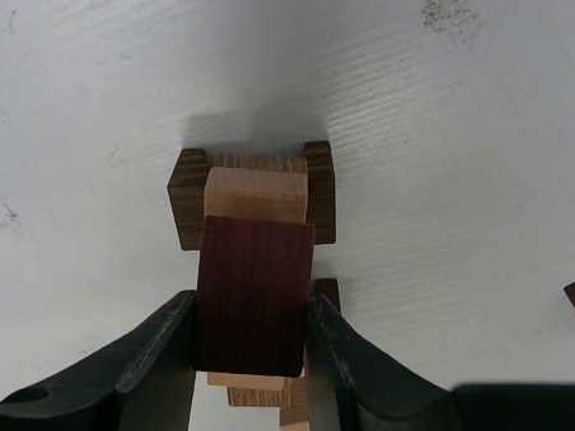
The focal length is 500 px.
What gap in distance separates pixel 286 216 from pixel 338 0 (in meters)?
0.078

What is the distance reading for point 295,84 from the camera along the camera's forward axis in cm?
18.5

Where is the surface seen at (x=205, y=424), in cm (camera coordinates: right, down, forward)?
(-5.2, 13.2, 30.3)

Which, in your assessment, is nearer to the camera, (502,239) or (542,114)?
(542,114)

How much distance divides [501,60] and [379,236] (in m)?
0.085

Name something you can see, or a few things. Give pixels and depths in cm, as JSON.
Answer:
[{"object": "small dark scuff", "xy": [446, 10], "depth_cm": 17.2}]

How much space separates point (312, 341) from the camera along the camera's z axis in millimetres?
115

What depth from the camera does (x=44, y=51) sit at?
17.8 cm

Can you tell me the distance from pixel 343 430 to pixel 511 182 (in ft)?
0.558

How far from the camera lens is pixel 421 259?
230mm

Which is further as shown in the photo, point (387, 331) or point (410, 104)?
point (387, 331)

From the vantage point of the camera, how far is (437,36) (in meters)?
0.176

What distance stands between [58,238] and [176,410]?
0.471 feet

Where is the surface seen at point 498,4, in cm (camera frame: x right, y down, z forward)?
(7.0, -7.0, 17.1)

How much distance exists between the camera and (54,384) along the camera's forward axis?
7.6 centimetres

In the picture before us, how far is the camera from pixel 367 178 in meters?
0.207

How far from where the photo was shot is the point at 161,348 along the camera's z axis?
0.097 metres
